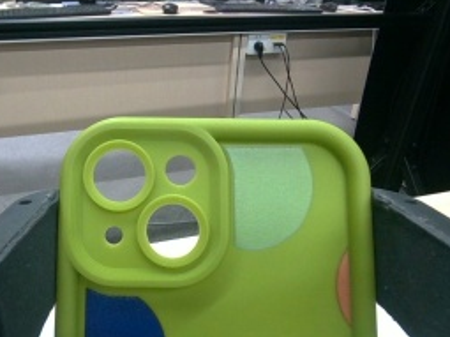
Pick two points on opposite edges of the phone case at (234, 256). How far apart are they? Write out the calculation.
True size ≈ 7.3 cm
Endpoints: (60, 256), (371, 256)
Size in the image = 371 - 60 = 311 px
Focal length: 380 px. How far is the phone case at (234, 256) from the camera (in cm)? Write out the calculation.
Distance = focal length × true size / size in the image = 380 × 7.3 / 311 = 8.9 cm
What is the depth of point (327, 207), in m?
0.092
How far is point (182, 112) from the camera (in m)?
1.646
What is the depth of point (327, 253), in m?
0.091
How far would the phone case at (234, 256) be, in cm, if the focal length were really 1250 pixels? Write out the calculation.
Distance = focal length × true size / size in the image = 1250 × 7.3 / 311 = 29.3 cm
